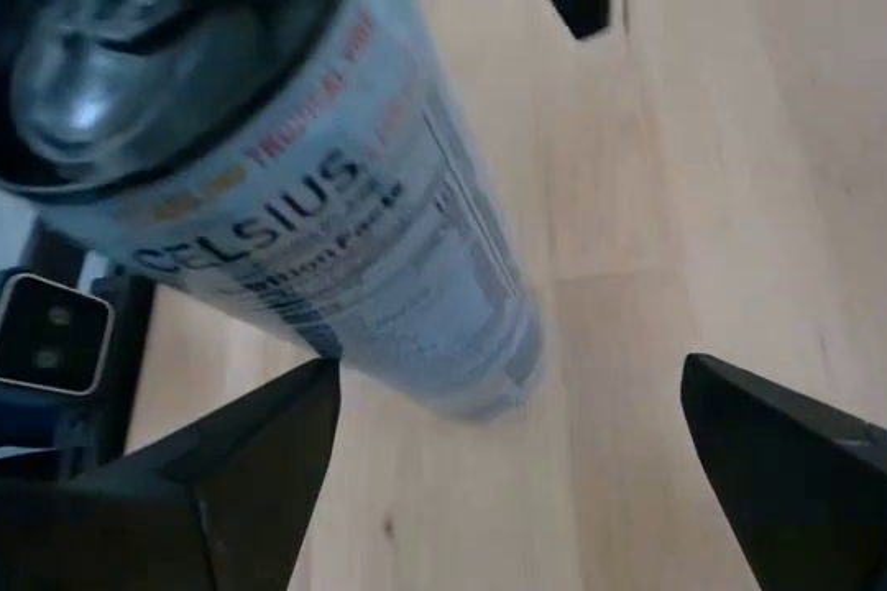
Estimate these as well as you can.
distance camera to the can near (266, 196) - 63 millimeters
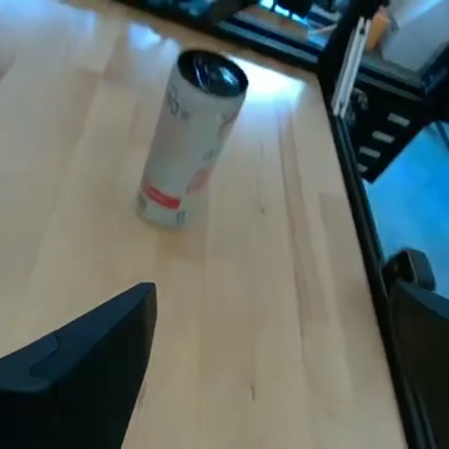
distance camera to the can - 303 millimeters
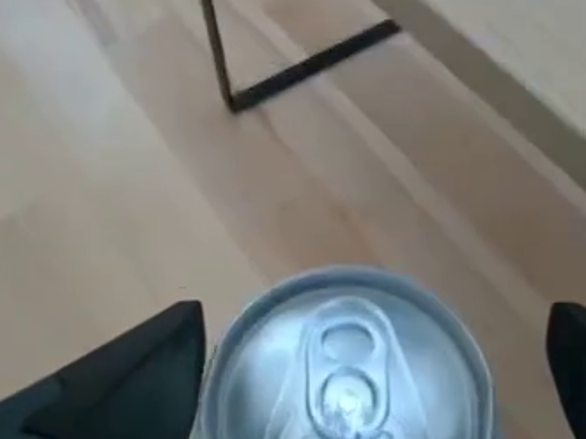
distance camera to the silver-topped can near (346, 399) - 106 millimeters
